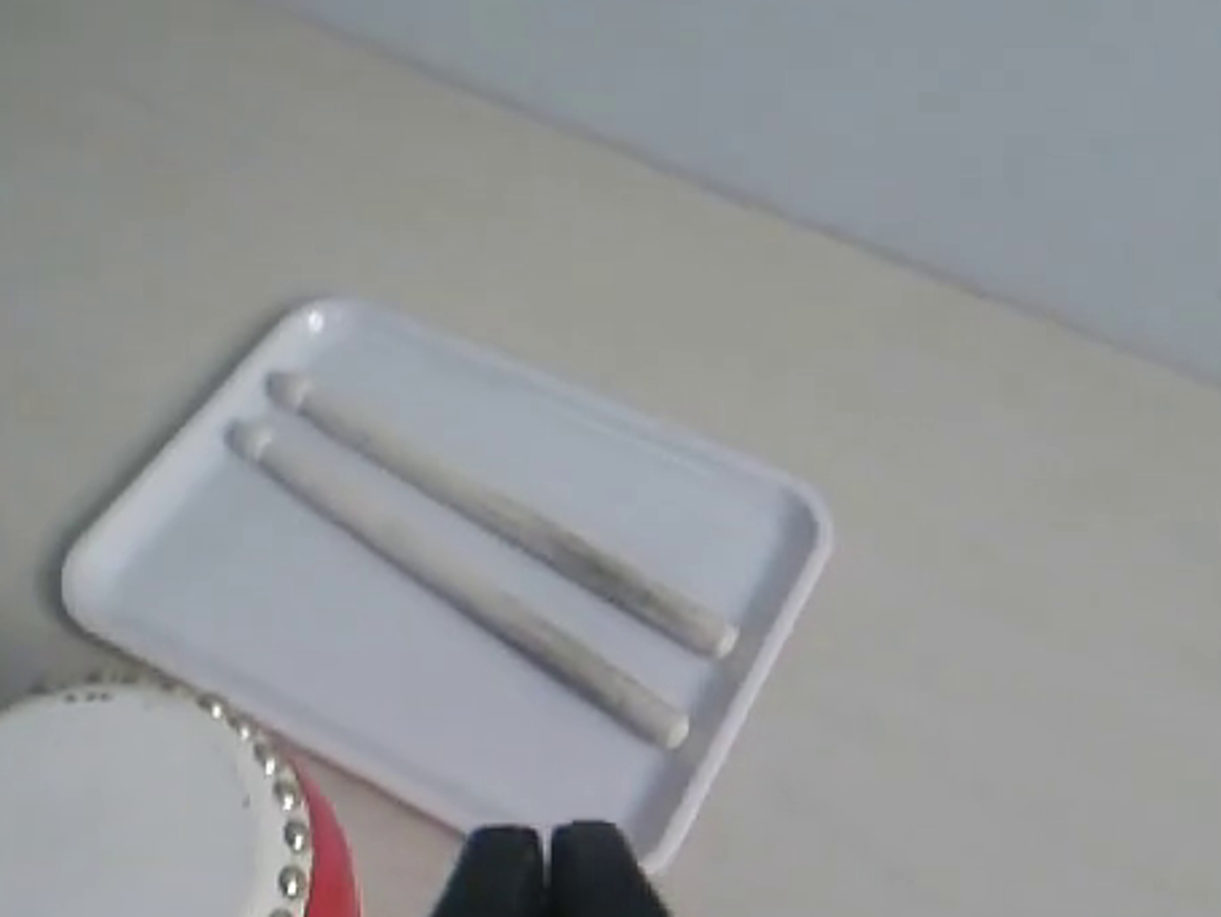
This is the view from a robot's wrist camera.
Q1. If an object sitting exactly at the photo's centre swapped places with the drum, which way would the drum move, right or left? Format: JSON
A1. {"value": "right"}

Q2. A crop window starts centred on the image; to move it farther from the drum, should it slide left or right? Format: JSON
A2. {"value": "right"}

